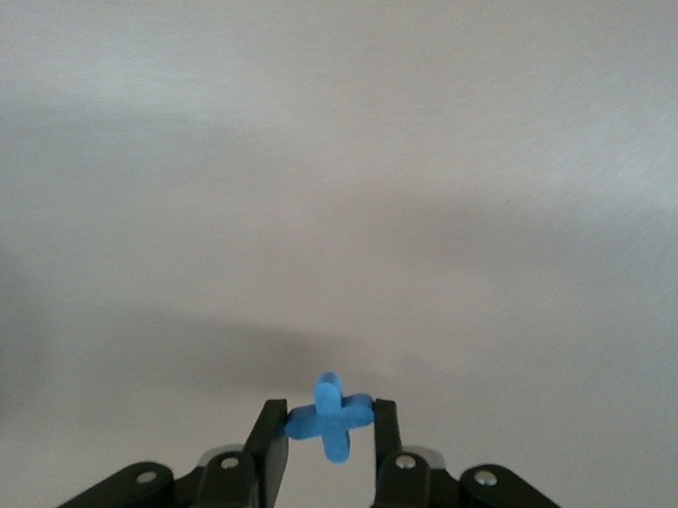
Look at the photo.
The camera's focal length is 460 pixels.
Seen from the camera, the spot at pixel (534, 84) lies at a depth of 173 millimeters.
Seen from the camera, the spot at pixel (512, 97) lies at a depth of 175 millimeters.
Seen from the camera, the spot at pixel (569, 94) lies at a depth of 173 millimeters.
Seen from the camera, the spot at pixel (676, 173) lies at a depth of 175 millimeters.
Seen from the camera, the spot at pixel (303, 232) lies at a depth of 192 millimeters.
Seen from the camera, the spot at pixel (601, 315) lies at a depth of 189 millimeters.
